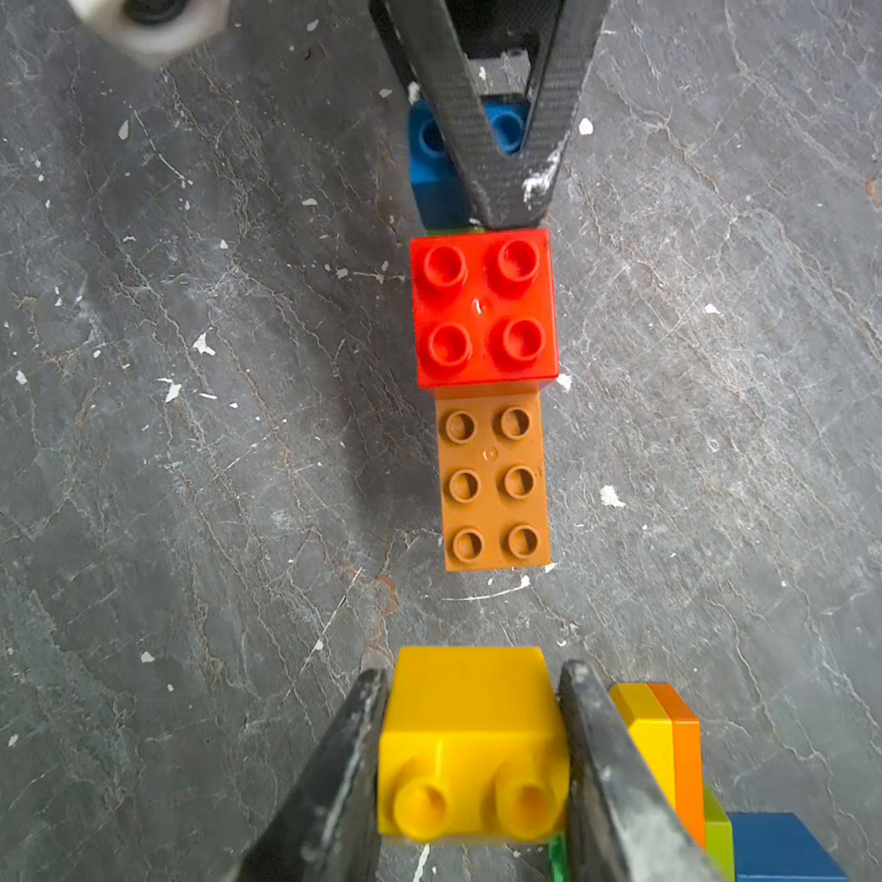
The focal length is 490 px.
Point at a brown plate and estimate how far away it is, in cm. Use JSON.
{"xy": [491, 480], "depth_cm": 13.2}
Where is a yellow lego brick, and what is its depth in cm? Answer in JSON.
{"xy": [469, 733], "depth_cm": 8.1}
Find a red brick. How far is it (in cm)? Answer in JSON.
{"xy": [483, 306], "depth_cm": 11.4}
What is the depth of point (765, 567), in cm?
20.7
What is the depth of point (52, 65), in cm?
24.7
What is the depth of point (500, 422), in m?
0.131
